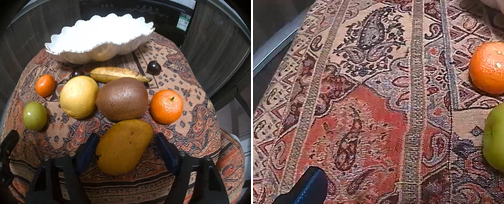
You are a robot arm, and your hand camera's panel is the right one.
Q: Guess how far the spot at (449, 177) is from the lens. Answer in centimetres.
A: 15.8 centimeters
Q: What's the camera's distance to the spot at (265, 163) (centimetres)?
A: 20.3 centimeters
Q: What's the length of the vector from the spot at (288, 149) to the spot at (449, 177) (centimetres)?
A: 14.1 centimeters
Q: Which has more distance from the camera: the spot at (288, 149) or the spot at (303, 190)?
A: the spot at (288, 149)
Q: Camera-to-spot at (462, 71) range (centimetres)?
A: 20.7 centimeters
